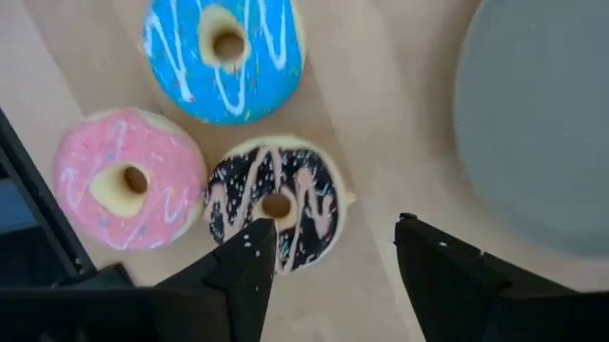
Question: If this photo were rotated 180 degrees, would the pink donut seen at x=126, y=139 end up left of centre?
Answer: no

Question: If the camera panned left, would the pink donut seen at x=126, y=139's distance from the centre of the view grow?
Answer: no

